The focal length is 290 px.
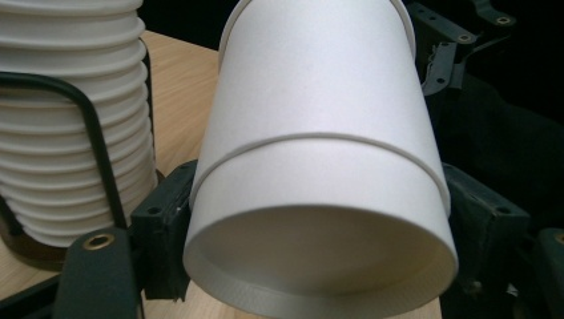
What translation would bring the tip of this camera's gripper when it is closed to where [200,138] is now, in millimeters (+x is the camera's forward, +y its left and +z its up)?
(212, 102, 31)

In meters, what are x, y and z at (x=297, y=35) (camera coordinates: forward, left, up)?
(0.070, -0.004, 0.030)

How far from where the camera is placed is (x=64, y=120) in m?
0.136

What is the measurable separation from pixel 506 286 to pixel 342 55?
0.065 m

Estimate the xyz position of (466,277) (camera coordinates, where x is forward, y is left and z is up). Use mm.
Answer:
(69, -44, -28)

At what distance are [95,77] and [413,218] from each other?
0.147 meters

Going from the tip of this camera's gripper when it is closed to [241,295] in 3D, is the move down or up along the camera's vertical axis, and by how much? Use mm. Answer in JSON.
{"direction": "down", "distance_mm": 31}

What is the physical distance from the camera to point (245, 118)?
0.064 meters

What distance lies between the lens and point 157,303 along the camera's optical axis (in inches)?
7.01

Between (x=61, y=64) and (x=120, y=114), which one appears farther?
(x=120, y=114)

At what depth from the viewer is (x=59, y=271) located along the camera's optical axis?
181mm

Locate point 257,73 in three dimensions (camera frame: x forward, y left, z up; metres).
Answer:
(0.069, 0.006, 0.021)

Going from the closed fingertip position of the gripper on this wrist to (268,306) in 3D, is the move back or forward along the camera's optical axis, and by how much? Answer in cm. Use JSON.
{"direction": "back", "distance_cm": 3.1}

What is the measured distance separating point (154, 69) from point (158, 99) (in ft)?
0.316

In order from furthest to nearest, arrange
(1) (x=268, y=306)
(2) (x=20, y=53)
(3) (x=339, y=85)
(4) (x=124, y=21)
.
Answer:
(4) (x=124, y=21) > (2) (x=20, y=53) > (1) (x=268, y=306) > (3) (x=339, y=85)

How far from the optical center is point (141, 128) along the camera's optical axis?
17.9 cm

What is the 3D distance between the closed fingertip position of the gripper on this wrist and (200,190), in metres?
0.055

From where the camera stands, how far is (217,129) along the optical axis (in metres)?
0.069

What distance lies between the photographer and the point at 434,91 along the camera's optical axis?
0.106m

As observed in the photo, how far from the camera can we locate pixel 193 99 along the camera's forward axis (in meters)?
0.396

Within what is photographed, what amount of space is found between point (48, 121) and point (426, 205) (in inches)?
6.28

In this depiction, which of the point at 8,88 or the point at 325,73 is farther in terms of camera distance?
the point at 8,88

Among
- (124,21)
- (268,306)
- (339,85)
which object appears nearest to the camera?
(339,85)

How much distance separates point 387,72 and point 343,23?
0.017 metres

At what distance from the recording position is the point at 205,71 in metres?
0.476

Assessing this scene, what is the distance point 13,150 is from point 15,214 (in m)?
0.063

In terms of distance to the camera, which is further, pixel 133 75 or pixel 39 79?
pixel 133 75
